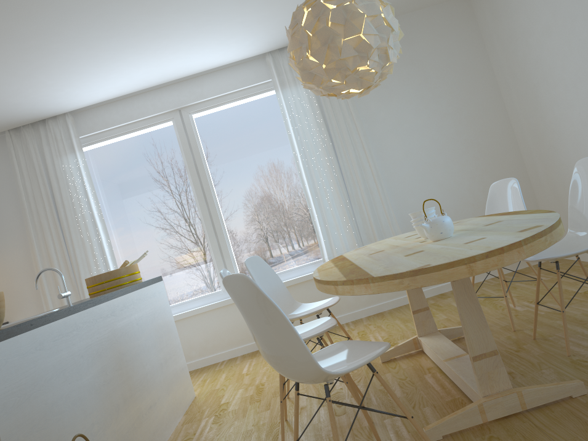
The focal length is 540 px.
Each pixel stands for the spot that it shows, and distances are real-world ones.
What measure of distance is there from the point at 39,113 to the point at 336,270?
11.9 feet

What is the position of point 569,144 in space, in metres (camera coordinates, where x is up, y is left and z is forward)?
(0.61, -2.21, 4.32)

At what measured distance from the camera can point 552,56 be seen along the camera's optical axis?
4.14 m

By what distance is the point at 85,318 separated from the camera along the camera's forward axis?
2712mm

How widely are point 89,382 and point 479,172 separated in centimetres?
401

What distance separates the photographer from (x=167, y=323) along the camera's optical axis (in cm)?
404

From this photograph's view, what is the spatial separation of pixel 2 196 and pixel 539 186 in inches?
202

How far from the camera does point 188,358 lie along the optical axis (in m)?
5.26

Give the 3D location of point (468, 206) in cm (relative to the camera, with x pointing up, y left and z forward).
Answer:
(13, -168, 524)

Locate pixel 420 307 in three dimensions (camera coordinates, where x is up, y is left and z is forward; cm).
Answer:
(-56, -81, 354)

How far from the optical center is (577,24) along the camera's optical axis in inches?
146

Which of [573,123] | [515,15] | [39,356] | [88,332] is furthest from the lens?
[515,15]

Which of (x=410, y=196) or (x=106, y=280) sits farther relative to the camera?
(x=410, y=196)

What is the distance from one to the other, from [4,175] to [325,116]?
3.18 m

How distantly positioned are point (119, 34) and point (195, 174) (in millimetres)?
1728

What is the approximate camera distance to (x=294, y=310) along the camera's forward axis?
3717mm

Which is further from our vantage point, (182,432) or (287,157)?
(287,157)

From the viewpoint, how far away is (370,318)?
5.10m

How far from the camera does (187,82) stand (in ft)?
17.4

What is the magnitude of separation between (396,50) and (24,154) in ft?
13.0

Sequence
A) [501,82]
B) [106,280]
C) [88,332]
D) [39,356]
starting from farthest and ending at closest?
[501,82], [106,280], [88,332], [39,356]

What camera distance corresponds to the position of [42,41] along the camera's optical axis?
3.66 meters
